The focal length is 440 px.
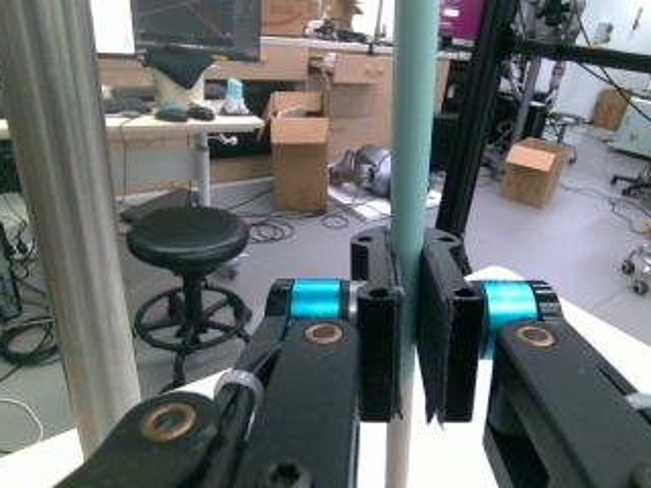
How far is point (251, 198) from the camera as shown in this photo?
259.9 cm

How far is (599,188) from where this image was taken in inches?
131.51

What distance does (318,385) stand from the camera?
0.059m

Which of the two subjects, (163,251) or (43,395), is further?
(43,395)

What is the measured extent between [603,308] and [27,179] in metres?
2.157

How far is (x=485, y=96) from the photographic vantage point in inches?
49.44

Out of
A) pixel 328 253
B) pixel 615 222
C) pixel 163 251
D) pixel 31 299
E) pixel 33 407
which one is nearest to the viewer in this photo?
pixel 163 251

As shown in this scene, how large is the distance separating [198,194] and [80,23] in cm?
206.2

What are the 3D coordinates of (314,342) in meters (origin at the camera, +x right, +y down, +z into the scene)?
(-0.002, 0.015, 0.068)

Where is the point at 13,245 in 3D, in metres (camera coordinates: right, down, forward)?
(-1.243, 0.004, 1.849)

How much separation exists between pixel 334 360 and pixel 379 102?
3.168m

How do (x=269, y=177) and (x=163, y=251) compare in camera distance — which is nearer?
(x=163, y=251)

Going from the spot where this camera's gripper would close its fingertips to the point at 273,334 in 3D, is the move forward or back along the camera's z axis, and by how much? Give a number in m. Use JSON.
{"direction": "back", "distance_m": 0.034}

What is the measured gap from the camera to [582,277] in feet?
6.730

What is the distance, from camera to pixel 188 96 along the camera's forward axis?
5.215ft

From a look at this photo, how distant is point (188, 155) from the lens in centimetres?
192.2

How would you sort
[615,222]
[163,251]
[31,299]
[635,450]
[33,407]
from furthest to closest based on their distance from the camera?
[615,222]
[31,299]
[33,407]
[163,251]
[635,450]

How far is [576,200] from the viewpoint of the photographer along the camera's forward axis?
3038 millimetres

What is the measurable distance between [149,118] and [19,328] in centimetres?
79.0

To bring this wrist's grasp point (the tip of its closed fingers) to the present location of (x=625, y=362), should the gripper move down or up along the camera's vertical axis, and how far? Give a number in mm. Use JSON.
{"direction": "down", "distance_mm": 151}

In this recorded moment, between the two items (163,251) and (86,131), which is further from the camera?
(163,251)

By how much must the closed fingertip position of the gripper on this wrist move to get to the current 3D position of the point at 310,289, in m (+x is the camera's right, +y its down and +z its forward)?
(-0.021, 0.001, -0.027)

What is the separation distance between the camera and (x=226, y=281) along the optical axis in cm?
181.7

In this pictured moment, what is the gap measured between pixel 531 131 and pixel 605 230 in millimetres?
1337

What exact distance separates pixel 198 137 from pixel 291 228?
25.35 inches

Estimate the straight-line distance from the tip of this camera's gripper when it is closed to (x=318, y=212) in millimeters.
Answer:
2390

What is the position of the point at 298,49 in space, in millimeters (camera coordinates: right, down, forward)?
(-162, -1177, 2687)
